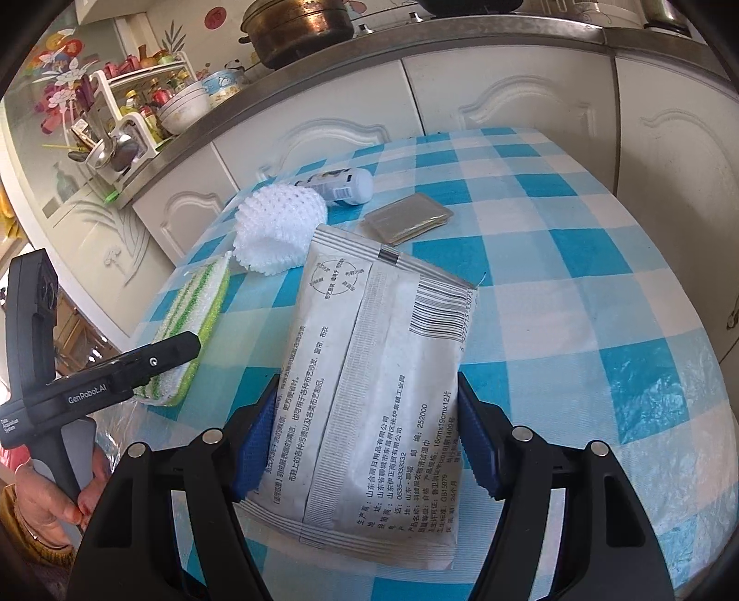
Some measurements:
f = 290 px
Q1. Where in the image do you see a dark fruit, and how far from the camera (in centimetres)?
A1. Not in this picture.

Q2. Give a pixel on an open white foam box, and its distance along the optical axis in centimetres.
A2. No open white foam box in this image.

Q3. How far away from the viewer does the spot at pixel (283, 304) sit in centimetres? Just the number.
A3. 22.5

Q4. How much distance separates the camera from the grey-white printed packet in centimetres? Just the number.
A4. 10.1

